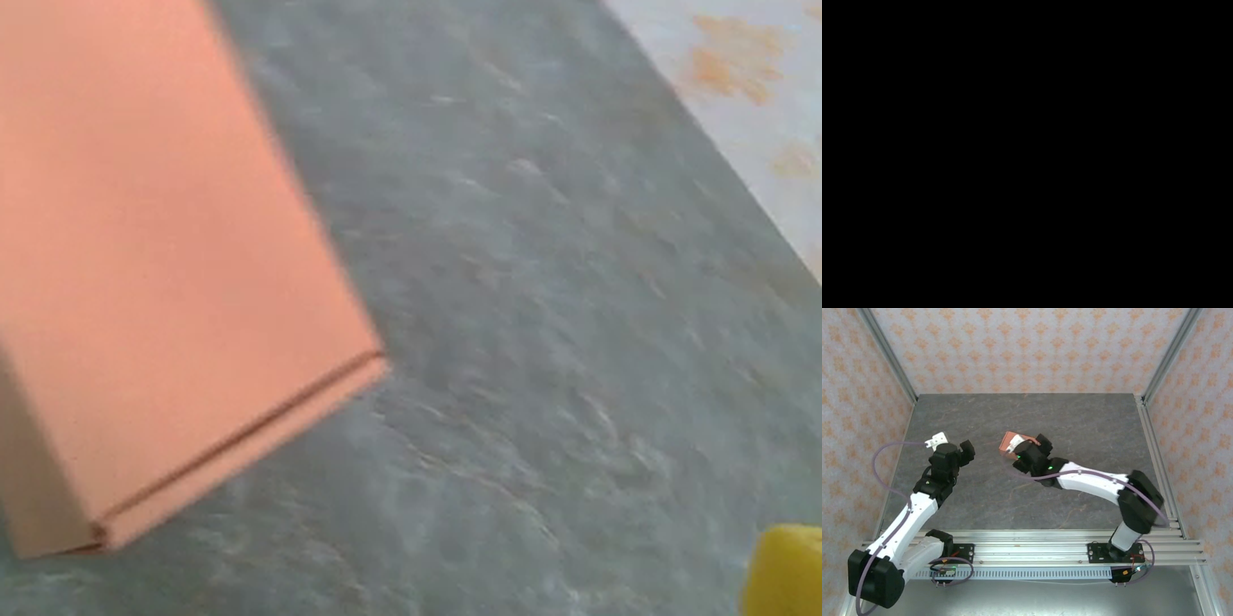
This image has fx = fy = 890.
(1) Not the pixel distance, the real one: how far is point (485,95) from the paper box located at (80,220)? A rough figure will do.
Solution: I'd say 236 mm.
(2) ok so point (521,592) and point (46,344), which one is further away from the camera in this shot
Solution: Point (521,592), it's more distant.
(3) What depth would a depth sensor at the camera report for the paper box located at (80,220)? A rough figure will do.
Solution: The paper box located at (80,220) sits about 212 mm away.
